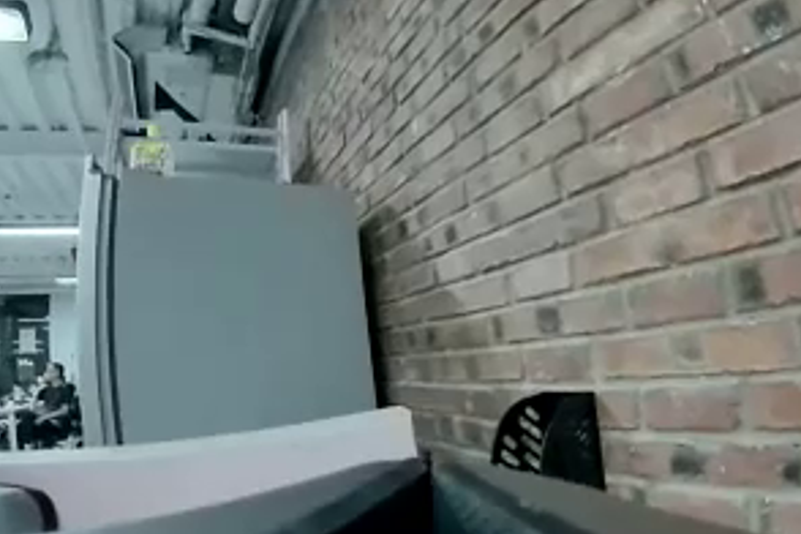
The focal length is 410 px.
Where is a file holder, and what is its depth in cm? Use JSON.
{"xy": [548, 440], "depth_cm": 42.3}
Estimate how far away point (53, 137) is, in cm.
229.6
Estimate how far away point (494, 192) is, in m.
0.63
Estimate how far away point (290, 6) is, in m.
1.69
